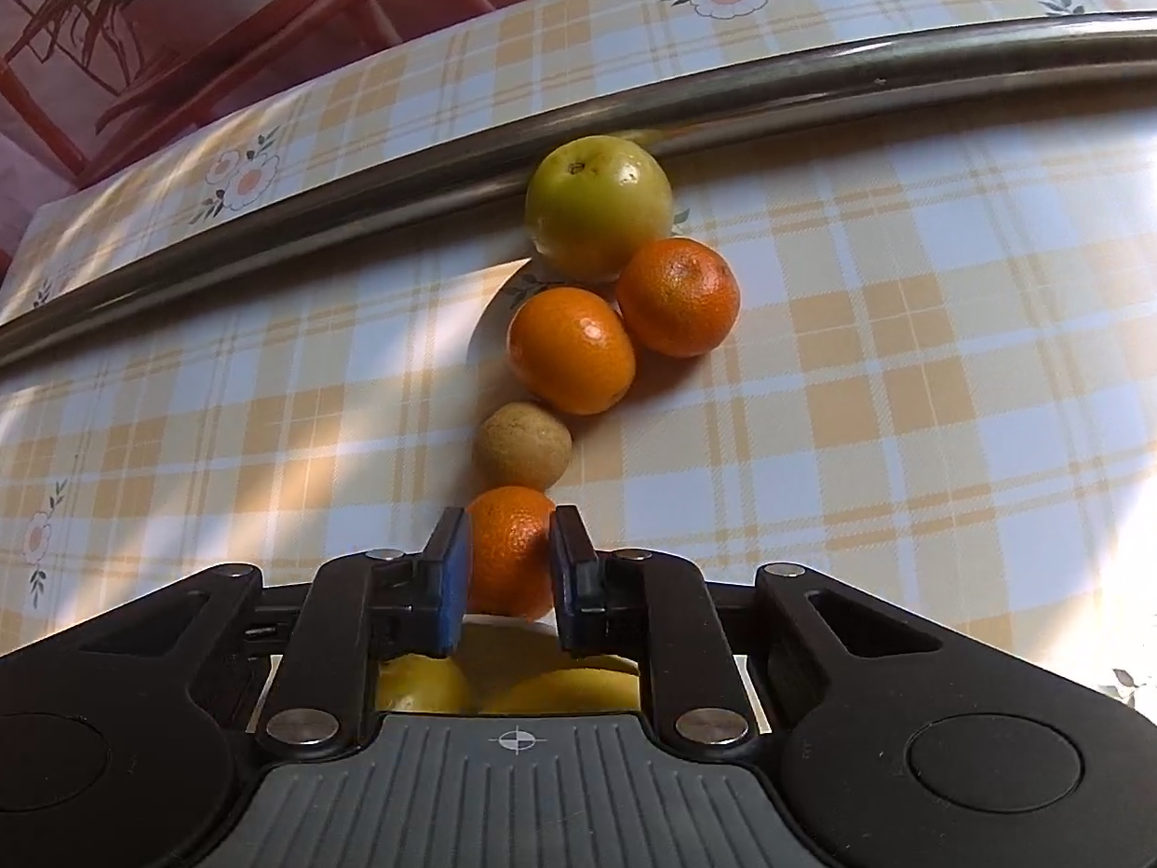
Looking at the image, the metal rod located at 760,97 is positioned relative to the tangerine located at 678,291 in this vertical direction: up.
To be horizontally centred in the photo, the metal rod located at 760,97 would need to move left.
